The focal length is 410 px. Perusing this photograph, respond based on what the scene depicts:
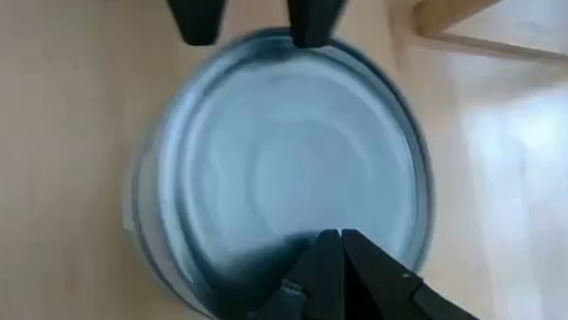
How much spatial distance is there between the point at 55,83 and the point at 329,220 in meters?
0.104

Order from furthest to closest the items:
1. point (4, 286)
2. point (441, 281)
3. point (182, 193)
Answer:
point (441, 281) → point (4, 286) → point (182, 193)

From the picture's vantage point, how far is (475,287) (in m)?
0.230

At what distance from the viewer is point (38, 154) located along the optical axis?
138 mm

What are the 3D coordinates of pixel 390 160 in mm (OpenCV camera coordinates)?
(33, 0, 128)

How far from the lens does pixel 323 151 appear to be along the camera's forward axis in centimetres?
11.8

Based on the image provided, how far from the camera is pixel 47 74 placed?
0.472 ft

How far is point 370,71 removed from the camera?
13.0cm

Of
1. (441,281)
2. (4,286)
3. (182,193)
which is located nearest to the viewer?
(182,193)

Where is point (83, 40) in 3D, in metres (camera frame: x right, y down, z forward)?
(-0.071, -0.042, 0.151)

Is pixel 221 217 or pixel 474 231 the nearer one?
pixel 221 217

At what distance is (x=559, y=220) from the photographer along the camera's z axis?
0.285 meters

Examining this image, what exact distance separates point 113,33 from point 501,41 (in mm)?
240

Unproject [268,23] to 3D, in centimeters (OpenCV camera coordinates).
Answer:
(-0.7, -6.1, 19.0)

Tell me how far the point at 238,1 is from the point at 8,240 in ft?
0.417

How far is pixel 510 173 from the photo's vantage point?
262 mm

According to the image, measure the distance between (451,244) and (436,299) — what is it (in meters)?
0.176

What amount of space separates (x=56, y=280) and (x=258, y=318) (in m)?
0.101

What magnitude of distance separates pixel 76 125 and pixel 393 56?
0.159m

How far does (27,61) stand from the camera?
0.465 feet

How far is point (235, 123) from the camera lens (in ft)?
0.361

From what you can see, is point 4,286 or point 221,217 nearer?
point 221,217
